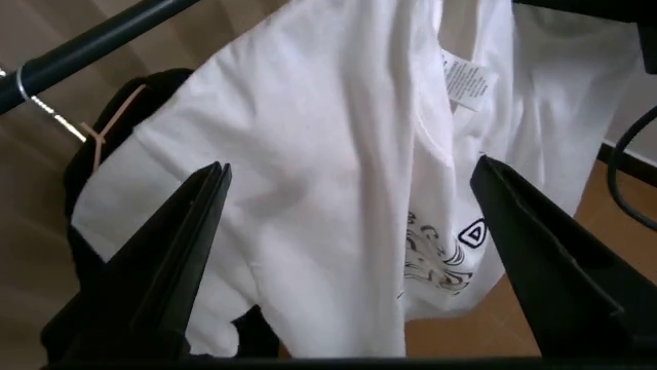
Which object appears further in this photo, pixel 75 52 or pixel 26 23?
pixel 26 23

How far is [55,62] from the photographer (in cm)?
28.0

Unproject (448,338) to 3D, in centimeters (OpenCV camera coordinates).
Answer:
(42.0, 52.2, 112.1)

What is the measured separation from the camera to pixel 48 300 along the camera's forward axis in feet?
2.668

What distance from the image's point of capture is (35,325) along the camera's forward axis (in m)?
0.826

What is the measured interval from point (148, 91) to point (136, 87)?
0.014 meters

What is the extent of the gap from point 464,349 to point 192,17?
1194 mm

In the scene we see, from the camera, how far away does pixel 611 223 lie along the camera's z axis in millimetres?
1133

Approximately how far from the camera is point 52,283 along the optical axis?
79.3 cm

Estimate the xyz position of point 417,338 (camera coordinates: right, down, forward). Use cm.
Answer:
(32.2, 53.3, 114.7)

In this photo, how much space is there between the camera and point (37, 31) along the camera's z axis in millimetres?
492

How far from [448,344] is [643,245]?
712 millimetres

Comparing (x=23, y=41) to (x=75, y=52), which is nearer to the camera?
(x=75, y=52)

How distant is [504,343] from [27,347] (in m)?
1.370

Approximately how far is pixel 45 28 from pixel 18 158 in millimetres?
239

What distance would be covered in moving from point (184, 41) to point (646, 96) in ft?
4.265

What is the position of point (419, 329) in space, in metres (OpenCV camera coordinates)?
(0.332, 0.505, 1.157)

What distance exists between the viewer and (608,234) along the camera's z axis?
1113 millimetres

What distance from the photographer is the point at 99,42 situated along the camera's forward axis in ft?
0.953

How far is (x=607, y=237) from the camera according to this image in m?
1.103
